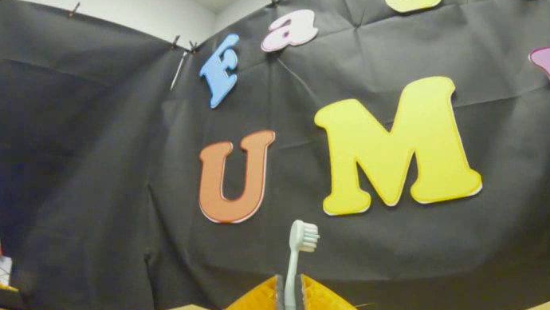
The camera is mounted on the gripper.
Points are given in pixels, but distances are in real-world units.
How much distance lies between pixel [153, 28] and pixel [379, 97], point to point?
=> 1.545 m
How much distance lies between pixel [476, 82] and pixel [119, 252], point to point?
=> 1.323 m
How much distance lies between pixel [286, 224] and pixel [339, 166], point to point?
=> 0.218 m
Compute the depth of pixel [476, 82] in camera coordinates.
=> 0.428 m
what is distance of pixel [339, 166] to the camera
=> 0.604 m
